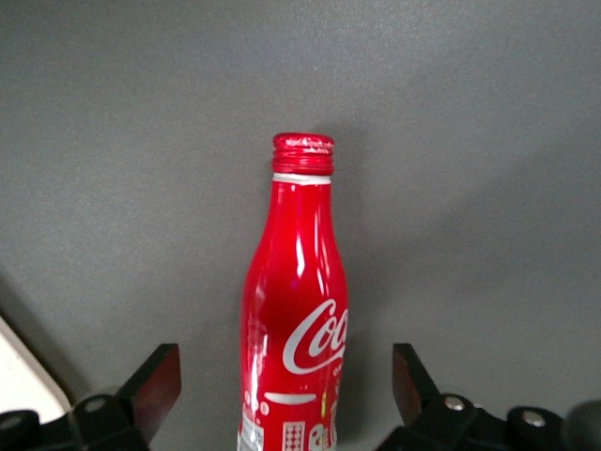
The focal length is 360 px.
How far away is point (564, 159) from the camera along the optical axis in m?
0.18

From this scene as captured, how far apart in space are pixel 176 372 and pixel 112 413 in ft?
0.15

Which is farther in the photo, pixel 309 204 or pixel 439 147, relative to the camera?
pixel 439 147

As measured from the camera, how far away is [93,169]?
187 mm

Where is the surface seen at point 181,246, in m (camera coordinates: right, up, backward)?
(-0.066, -0.011, -0.193)

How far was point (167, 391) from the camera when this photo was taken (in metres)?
0.13

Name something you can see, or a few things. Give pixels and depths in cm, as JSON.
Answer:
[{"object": "red bottle", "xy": [296, 310], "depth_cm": 14.4}]

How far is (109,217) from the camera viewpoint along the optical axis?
0.625 ft

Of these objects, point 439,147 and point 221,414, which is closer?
point 439,147

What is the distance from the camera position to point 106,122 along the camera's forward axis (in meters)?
0.18

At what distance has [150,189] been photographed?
188 millimetres

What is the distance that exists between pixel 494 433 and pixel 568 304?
0.476 feet

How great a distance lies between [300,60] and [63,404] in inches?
8.87

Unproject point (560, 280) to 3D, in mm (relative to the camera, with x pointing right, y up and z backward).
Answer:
(139, -30, -196)

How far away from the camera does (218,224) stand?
0.627ft

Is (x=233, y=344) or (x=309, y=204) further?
(x=233, y=344)

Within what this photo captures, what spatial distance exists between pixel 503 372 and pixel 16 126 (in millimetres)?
294

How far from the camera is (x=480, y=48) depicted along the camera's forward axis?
0.581ft
